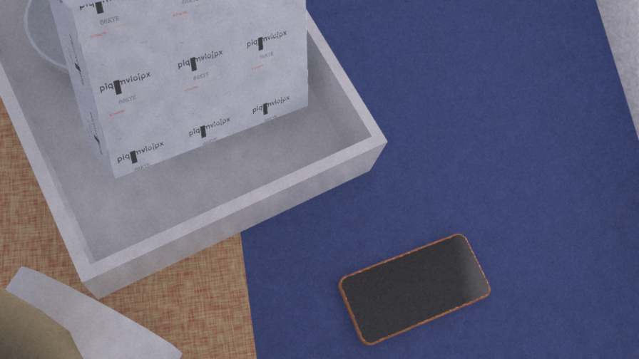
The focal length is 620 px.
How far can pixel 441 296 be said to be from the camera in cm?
61.8

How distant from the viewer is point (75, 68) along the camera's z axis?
50.6cm

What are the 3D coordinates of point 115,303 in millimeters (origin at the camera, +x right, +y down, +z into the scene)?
(-190, 116, 574)

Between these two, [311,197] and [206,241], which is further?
[311,197]

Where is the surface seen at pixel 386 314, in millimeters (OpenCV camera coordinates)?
(66, 132, 602)

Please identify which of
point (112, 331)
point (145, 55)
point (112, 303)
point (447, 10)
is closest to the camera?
point (112, 331)

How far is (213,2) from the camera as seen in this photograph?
51.9 centimetres

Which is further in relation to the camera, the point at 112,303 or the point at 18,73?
the point at 18,73

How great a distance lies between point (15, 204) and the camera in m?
0.593

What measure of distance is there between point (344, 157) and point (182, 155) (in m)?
0.171

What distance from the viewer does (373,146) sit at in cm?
59.1

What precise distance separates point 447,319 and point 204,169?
28.9 centimetres

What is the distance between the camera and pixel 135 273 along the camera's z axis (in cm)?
55.8

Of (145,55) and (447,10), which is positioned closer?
(145,55)

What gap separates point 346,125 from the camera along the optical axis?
2.100 ft

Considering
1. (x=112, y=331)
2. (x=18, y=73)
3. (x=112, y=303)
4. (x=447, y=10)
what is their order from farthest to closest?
(x=447, y=10) > (x=18, y=73) > (x=112, y=303) > (x=112, y=331)

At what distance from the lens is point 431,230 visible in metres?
0.651

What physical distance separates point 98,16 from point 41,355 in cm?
28.0

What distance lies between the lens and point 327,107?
2.181 ft

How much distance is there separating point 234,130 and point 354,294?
0.650 ft

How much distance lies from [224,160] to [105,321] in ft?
1.061

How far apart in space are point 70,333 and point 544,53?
0.641 metres

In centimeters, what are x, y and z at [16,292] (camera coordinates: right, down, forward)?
(-16.7, 6.2, 34.1)
